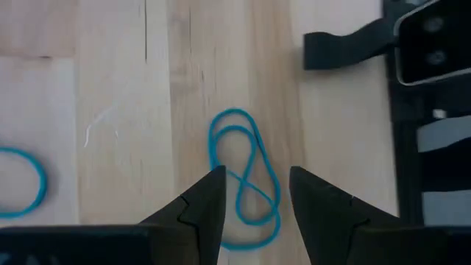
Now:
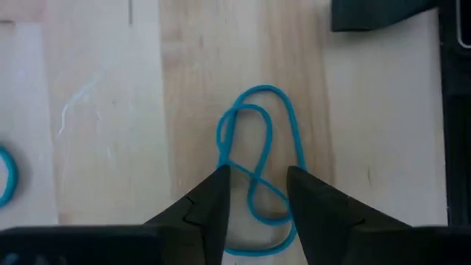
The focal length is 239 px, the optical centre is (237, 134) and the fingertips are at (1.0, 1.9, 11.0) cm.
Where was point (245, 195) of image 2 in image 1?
[234, 197]
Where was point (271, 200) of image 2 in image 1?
[257, 202]
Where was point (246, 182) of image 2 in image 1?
[235, 186]
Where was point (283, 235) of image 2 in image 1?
[267, 232]
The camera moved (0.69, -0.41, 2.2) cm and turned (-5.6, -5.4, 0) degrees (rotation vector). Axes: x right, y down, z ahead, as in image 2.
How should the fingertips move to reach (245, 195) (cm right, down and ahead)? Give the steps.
Match in image 1: (234, 197)
Lens distortion: small
With the camera's turn undone = (234, 197) rotated by (5.6, 5.4, 0) degrees = (256, 173)
Disparity in y = 173 - 195 = -22 px
Pixels from centre = 173 - 134 = 39 px
Depth = (focal length * move down - pixels from centre * move ahead) / disparity = (239 * (-0.41) - 39 * 2.2) / (-22) = (-97.99 - 85.8) / (-22) = -183.79 / (-22) = 8.4 cm
Right of the camera = (x - centre x) * depth / focal length = (245 - 237) * 8.4 / 239 = 0.3 cm
Down from the camera = (y - centre y) * depth / focal length = (195 - 134) * 8.4 / 239 = 2.1 cm
From the fingertips = (right, down, depth) - fingertips = (0.3, 2.1, 8.4) - (1.0, 1.9, 11.0) = (-0.7, 0.2, -2.6) cm
Between the fingers? maybe
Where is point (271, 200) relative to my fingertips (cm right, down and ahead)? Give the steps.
Match in image 1: (257, 202)
Lens distortion: small
With the camera's turn undone = (257, 202) rotated by (5.6, 5.4, 0) degrees = (279, 178)
Disparity in y = 178 - 200 = -22 px
Pixels from centre = 178 - 134 = 44 px
Depth = (focal length * move down - pixels from centre * move ahead) / disparity = (239 * (-0.41) - 44 * 2.2) / (-22) = (-97.99 - 96.8) / (-22) = -194.79 / (-22) = 8.9 cm
Right of the camera = (x - centre x) * depth / focal length = (271 - 237) * 8.9 / 239 = 1.3 cm
Down from the camera = (y - centre y) * depth / focal length = (200 - 134) * 8.9 / 239 = 2.5 cm
From the fingertips = (right, down, depth) - fingertips = (1.3, 2.5, 8.9) - (1.0, 1.9, 11.0) = (0.3, 0.6, -2.1) cm
Between the fingers? yes
